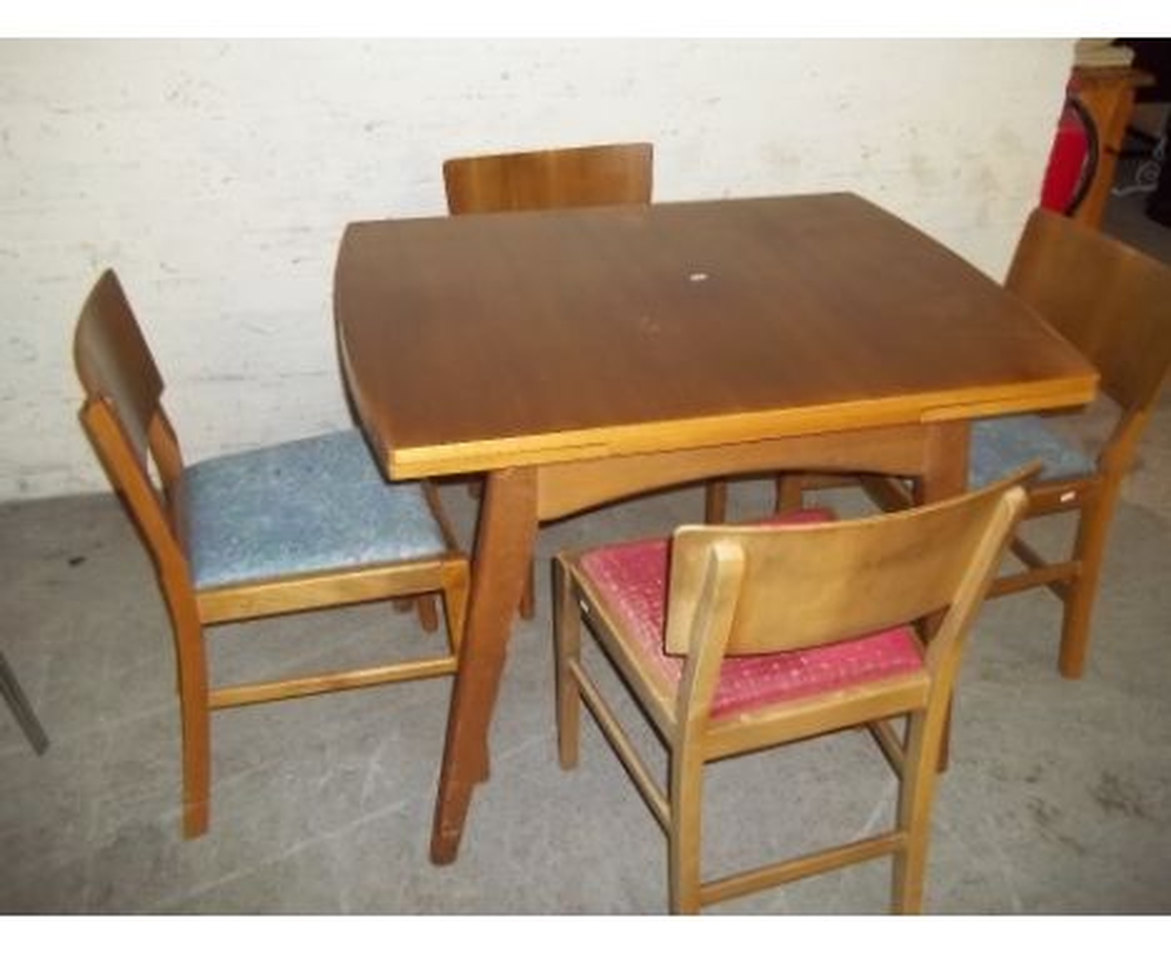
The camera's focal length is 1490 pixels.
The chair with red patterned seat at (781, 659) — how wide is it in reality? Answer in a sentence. The width across the chair with red patterned seat at (781, 659) works out to 0.48 metres.
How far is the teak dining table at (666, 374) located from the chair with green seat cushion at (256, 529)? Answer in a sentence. The Euclidean distance from the teak dining table at (666, 374) to the chair with green seat cushion at (256, 529) measures 0.63 metres.
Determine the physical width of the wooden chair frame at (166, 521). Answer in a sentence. The physical width of the wooden chair frame at (166, 521) comes out to 0.38 metres.
